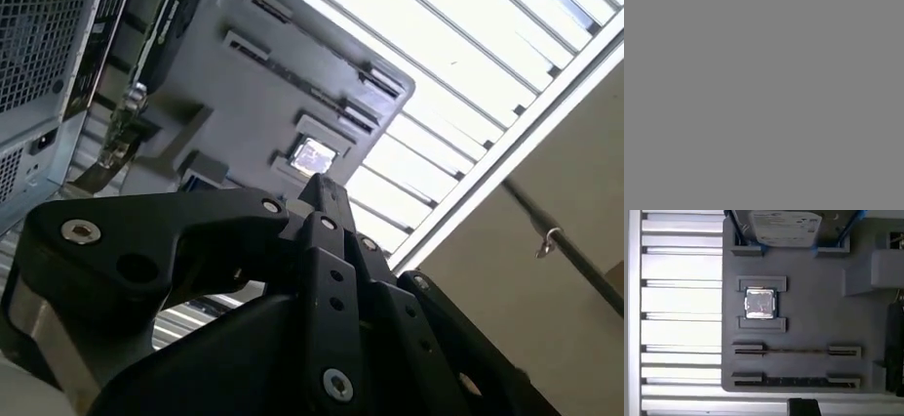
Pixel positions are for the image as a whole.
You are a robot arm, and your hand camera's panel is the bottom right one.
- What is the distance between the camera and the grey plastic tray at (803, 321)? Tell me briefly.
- 36.5 cm.
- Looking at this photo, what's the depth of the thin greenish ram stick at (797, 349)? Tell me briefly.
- Its depth is about 36.5 cm.
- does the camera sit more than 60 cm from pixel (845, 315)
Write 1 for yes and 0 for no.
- 0
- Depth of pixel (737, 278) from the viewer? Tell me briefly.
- Around 35.8 cm.
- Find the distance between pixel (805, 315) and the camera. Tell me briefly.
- I'd estimate 36.5 cm.
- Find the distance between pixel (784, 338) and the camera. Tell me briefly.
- I'd estimate 36.6 cm.
